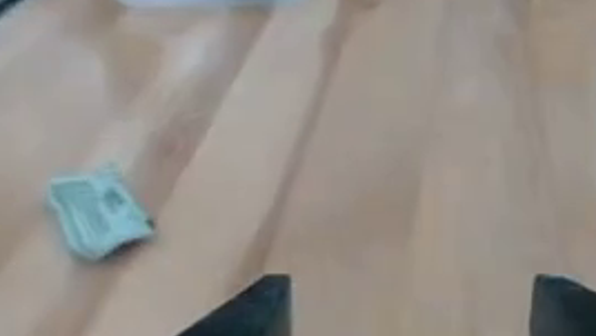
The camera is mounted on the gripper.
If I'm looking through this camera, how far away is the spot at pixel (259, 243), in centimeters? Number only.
24.7

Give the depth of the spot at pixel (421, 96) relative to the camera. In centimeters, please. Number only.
31.1

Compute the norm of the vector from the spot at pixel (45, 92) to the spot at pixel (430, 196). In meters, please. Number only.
0.211

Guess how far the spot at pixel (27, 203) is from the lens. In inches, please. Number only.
11.3

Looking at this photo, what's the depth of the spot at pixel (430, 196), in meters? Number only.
0.253

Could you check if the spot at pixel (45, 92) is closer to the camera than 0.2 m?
No.

